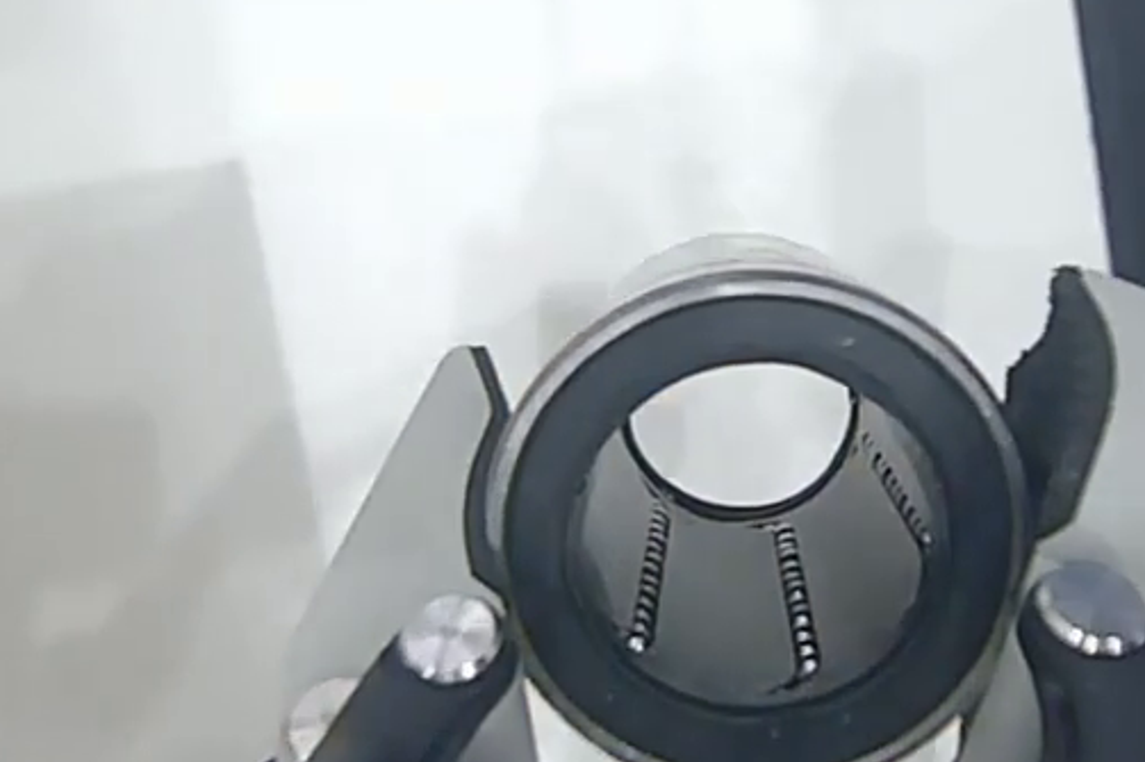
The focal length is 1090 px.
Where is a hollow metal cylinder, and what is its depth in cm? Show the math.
Pixel: (779, 701)
Edge pixels: (622, 755), (894, 302)
Span in the image = √((894 - 622)² + (755 - 302)²) = 528 px
Real span ≈ 5.2 cm
Depth = focal length × real span / span in the image = 1090 × 5.2 / 528 = 10.7 cm
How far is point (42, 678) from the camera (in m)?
0.225
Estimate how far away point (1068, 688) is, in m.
0.080
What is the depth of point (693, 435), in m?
0.229
